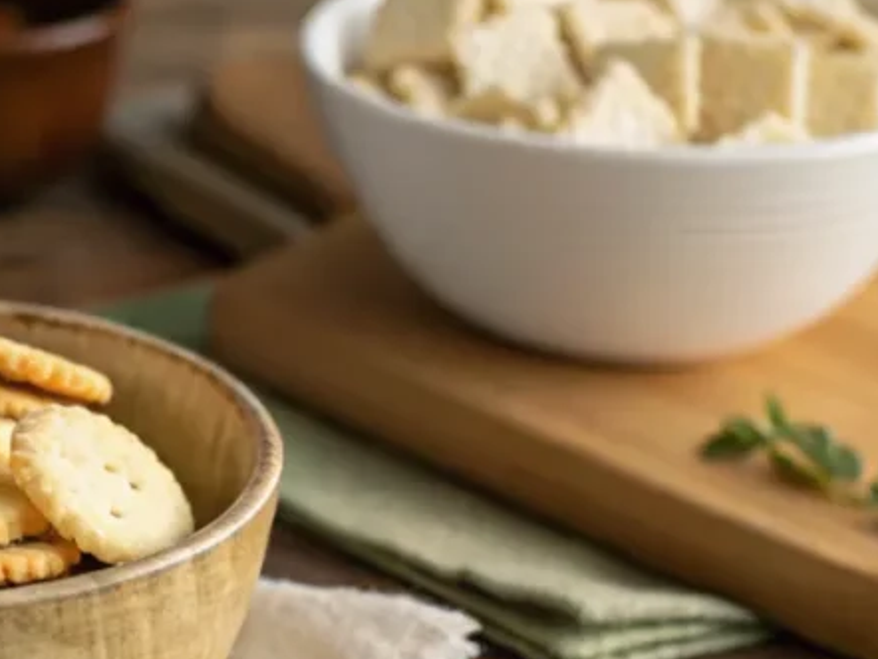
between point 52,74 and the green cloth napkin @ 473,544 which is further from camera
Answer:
point 52,74
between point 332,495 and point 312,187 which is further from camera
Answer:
point 312,187
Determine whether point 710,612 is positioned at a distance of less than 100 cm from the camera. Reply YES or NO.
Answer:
YES
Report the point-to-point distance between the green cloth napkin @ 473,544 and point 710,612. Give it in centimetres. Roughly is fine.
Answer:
6 cm
